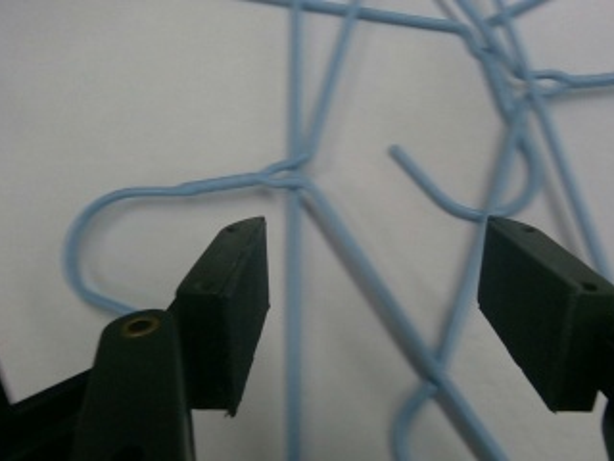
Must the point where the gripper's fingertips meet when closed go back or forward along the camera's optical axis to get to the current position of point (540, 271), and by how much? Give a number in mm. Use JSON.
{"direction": "back", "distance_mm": 36}

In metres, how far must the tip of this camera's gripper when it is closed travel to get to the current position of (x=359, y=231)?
0.058

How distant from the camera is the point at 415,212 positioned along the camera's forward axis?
168 millimetres

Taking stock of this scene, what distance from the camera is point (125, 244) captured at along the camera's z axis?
179 mm

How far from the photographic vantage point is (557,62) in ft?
0.610

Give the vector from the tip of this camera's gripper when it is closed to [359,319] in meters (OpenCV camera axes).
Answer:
(0.003, 0.027, 0.045)

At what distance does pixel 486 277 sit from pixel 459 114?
0.110m

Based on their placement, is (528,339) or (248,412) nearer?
(528,339)

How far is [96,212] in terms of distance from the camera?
0.187 meters

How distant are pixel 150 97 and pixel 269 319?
12.4cm

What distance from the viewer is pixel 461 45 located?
19.6 cm

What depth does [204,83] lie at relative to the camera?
205 mm

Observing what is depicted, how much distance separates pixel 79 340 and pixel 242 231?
0.369 feet

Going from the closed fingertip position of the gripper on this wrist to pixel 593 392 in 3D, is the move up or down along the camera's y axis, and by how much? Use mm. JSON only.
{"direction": "down", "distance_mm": 23}

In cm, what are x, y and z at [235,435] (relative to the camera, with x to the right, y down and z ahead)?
(-2.5, 7.2, 14.8)

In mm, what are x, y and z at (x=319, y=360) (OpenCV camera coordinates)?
(5, 47, 153)

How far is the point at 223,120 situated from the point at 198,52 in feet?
0.144

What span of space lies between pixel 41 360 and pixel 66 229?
0.054m

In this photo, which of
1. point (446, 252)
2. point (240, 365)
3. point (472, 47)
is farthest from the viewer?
point (472, 47)

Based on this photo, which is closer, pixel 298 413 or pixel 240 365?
pixel 240 365

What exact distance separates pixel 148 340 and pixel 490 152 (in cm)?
15.8

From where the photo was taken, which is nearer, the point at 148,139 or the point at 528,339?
the point at 528,339

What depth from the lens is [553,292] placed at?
0.072 meters

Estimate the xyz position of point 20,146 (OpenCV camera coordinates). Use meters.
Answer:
(-0.134, -0.039, 0.204)

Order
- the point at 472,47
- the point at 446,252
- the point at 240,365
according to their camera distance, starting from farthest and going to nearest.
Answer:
the point at 472,47
the point at 446,252
the point at 240,365

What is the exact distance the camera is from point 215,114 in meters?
0.198

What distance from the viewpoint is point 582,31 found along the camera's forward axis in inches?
7.50
